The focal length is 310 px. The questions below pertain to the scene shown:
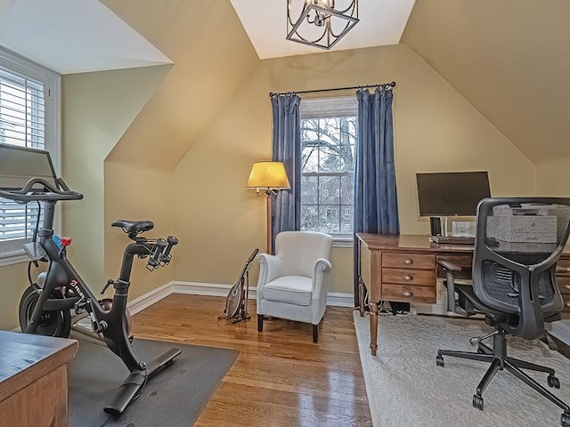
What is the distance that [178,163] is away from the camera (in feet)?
12.9

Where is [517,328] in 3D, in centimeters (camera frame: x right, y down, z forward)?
(132, 66, 178)

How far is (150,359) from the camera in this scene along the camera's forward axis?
2.28 meters

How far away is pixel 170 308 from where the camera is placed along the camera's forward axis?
3.44 m

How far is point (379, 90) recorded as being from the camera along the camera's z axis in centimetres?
332

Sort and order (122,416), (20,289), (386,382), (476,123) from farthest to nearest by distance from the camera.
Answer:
1. (476,123)
2. (20,289)
3. (386,382)
4. (122,416)

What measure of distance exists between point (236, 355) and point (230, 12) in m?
2.89

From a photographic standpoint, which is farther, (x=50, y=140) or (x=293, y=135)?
(x=293, y=135)

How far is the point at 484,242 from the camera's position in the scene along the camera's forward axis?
6.13ft

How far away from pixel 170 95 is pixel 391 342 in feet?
9.65

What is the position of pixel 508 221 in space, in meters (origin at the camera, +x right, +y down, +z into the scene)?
(1.29, 0.05, 1.81)

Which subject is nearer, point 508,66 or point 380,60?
point 508,66

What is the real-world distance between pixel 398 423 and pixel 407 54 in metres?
3.35

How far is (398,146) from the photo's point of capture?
341cm

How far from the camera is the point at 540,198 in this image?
1743 millimetres

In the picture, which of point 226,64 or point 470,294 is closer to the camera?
point 470,294

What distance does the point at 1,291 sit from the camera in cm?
244

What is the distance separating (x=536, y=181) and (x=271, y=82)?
2979mm

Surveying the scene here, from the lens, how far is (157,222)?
3.66 meters

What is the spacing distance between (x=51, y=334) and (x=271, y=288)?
162 centimetres

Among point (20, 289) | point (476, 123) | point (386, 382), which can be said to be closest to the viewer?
point (386, 382)

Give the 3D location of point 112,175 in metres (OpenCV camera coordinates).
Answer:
(-1.63, -0.36, 2.97)

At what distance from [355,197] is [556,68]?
1828mm
